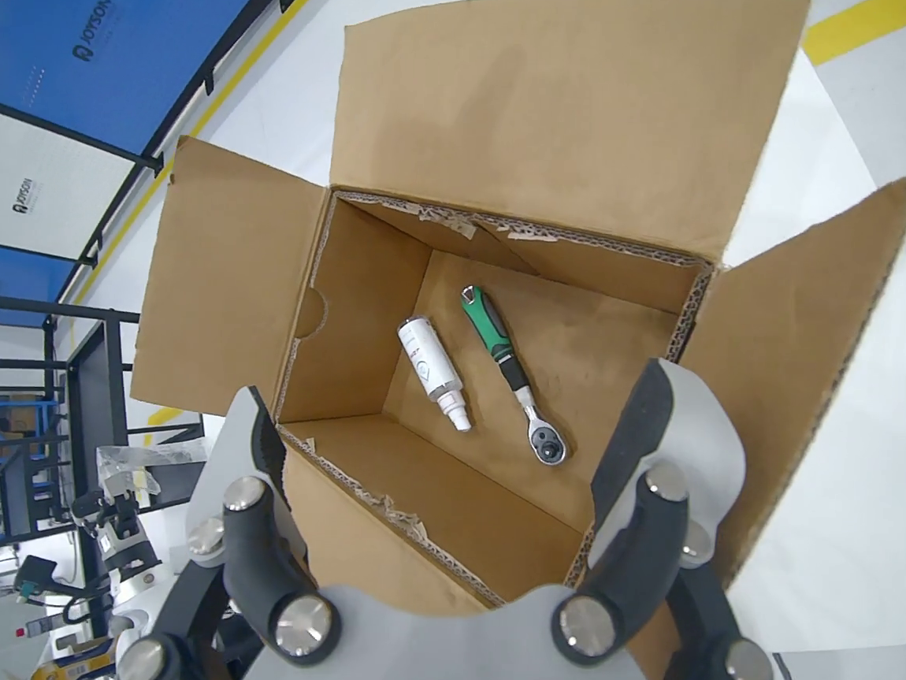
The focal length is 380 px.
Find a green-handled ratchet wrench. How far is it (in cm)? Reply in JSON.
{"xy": [551, 451], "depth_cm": 36.0}
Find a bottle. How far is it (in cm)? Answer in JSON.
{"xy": [432, 365], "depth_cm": 40.2}
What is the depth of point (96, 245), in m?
2.95
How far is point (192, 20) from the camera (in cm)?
175.2
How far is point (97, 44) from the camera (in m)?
1.70
